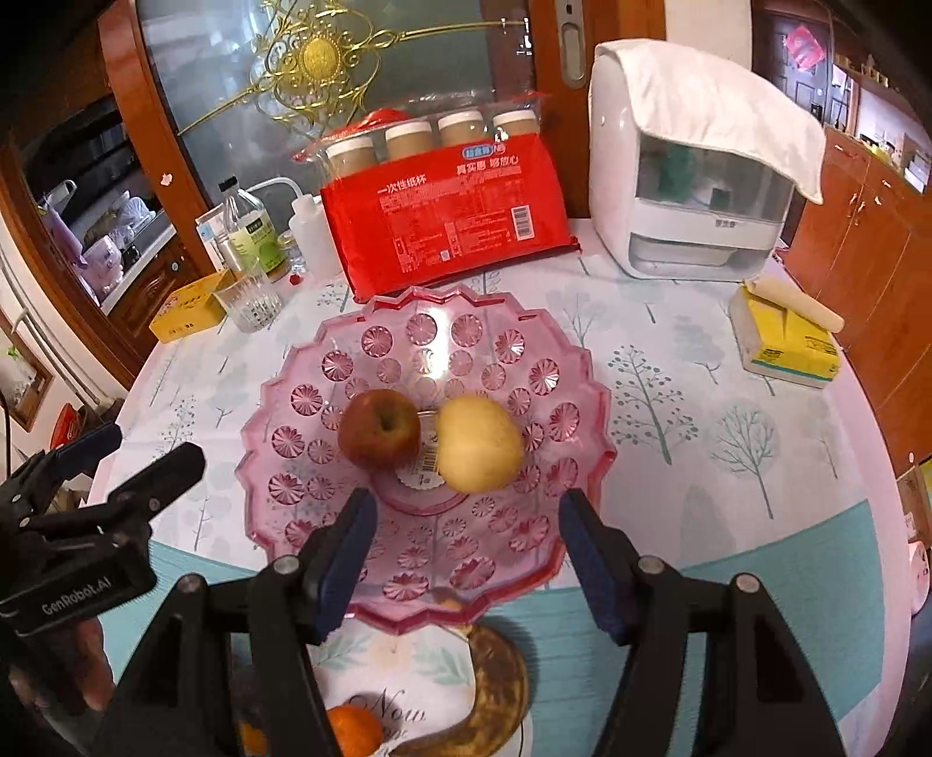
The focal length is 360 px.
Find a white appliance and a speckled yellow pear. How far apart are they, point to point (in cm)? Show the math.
White appliance: at (726, 193), depth ≈ 27.3 cm
Speckled yellow pear: at (480, 450), depth ≈ 22.5 cm
Difference across the image ≈ 39.4 cm
Depth difference = 27.3 - 22.5 = 4.8 cm
Total distance = √(difference across the image² + depth difference²) = √(39.4² + 4.8²) = 39.7 cm
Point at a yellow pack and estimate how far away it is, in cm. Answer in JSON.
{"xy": [192, 308], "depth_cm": 44.0}
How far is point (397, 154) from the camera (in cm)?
32.3
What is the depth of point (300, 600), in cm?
6.7
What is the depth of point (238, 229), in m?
0.418
